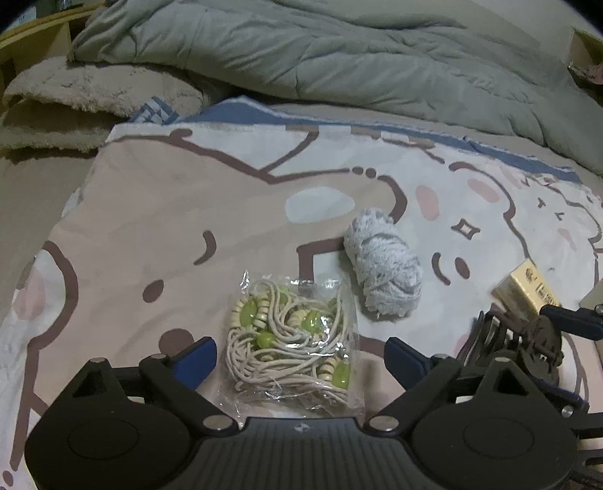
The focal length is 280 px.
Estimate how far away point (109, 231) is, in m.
0.21
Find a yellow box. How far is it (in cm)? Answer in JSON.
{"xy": [524, 290], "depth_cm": 17.5}
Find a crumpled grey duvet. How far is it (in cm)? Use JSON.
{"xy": [339, 57], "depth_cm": 39.5}
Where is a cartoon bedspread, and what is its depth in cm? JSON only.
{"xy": [151, 211], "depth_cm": 23.4}
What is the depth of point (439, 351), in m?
0.18
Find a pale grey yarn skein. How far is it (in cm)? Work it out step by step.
Position in the image: (383, 266)
Endpoints: (355, 274), (415, 252)
Size in the image = sqrt((415 - 355)^2 + (274 - 252)^2) = 64 px
Physical size: about 4.5 cm
Depth = focal length * physical size / size in the image = 280 * 4.5 / 64 = 19.7 cm
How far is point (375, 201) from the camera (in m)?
0.26
